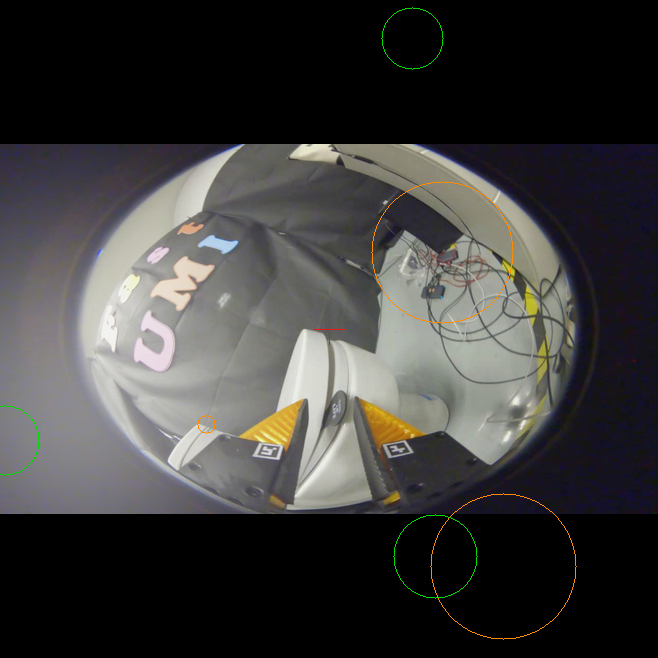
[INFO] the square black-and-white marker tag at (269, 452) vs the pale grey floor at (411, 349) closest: square black-and-white marker tag
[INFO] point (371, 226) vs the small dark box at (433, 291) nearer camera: small dark box at (433, 291)
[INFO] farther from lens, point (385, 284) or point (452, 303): point (385, 284)
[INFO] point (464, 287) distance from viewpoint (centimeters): 40.9
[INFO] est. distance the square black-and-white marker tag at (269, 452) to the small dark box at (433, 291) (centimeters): 70.7
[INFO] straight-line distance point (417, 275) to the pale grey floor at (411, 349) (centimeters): 41.9
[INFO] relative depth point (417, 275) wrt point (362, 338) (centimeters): -21.5
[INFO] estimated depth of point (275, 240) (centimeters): 96.9
